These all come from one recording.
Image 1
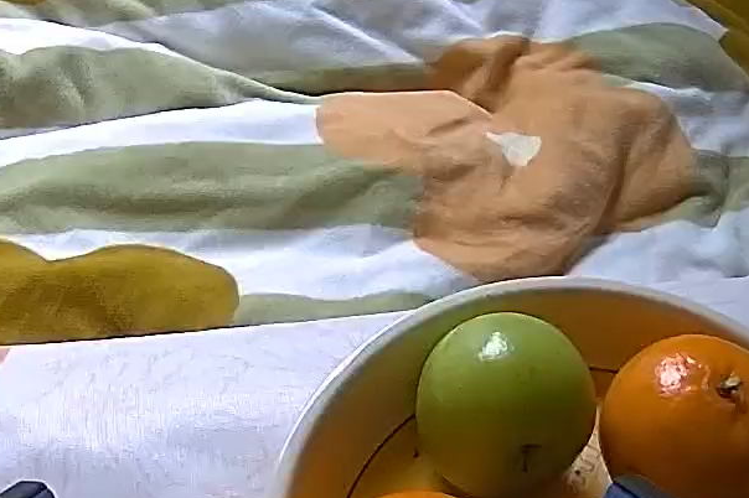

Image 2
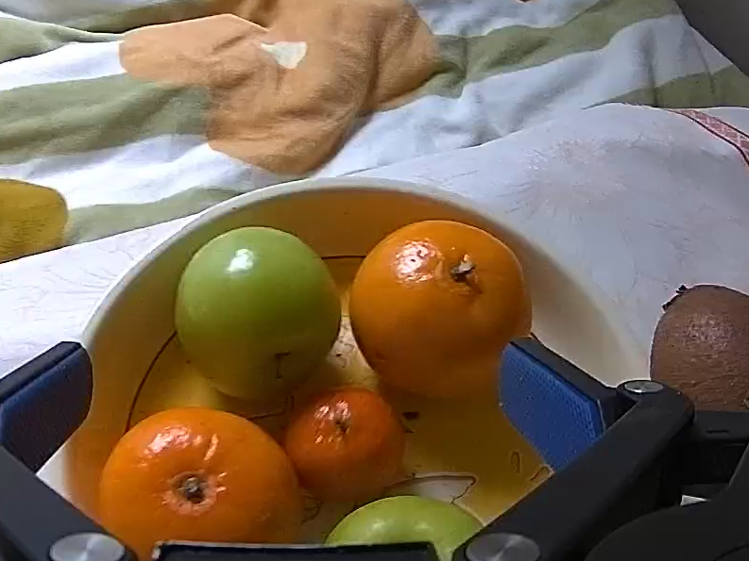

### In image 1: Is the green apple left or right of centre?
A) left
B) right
B

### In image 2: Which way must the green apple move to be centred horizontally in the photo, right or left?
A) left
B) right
B

